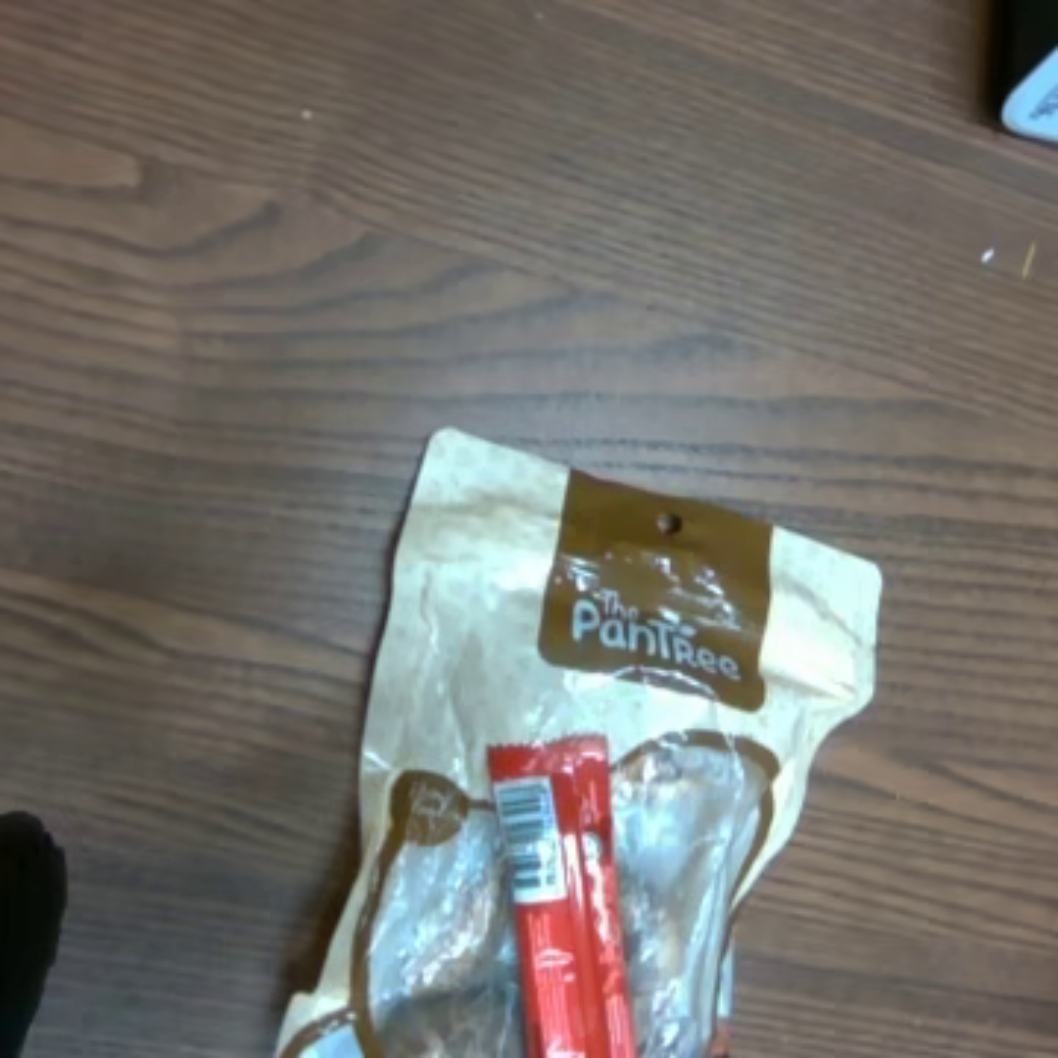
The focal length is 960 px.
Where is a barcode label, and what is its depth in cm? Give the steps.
Location: (524, 794)
Edges: (521, 779), (541, 901)
Size in pixels = sqrt((541 - 521)^2 + (901 - 779)^2) = 124 px
Physical size: about 3.3 cm
Distance from the camera = focal length * physical size / size in pixels = 960 * 3.3 / 124 = 25.5 cm
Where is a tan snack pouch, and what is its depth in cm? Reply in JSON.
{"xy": [615, 612], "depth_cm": 27.7}
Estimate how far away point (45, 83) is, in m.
0.270
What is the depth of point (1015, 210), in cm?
33.8
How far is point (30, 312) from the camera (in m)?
0.266
